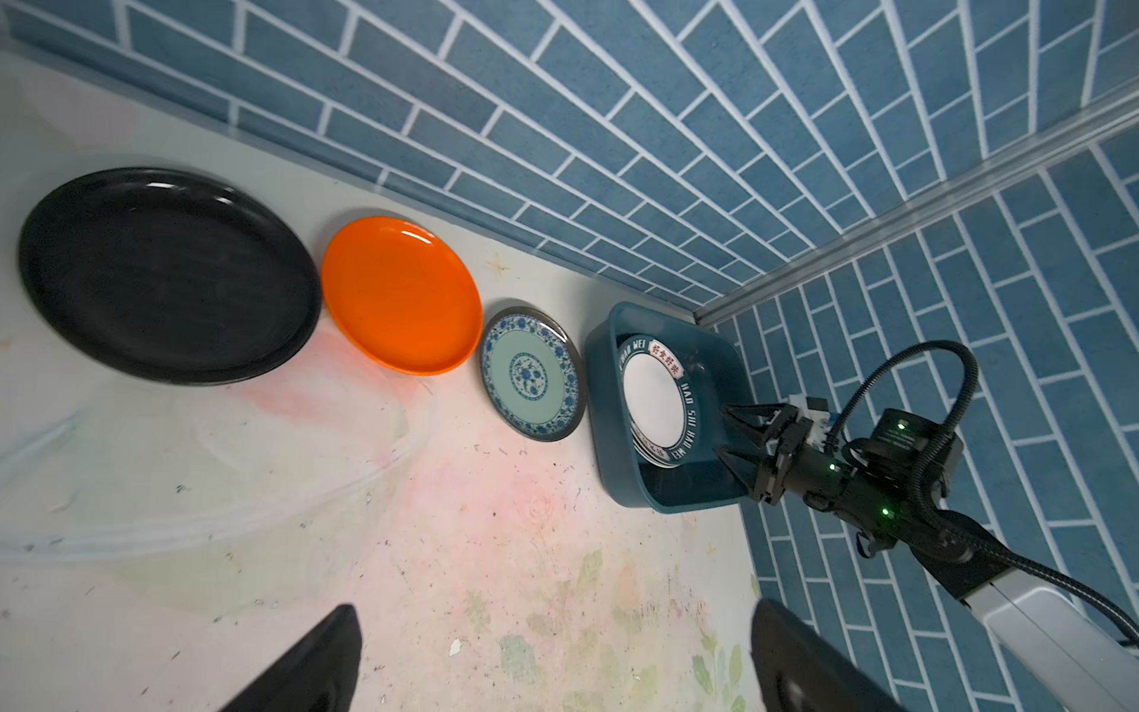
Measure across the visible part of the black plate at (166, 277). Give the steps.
Physical span ≈ 14.4 cm
Edge pixels: (140, 377), (198, 174)
Apparent span = √((198 − 140)² + (377 − 174)²) = 211 px
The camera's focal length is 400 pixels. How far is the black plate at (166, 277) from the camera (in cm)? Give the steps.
Depth = focal length × physical span ÷ apparent span = 400 × 14.4 ÷ 211 = 27.3 cm
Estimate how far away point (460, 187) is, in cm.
44.7
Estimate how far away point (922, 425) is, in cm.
38.4
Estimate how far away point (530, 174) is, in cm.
44.3
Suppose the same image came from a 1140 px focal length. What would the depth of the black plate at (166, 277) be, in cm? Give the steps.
Depth = focal length × physical span ÷ apparent span = 1140 × 14.4 ÷ 211 = 77.8 cm
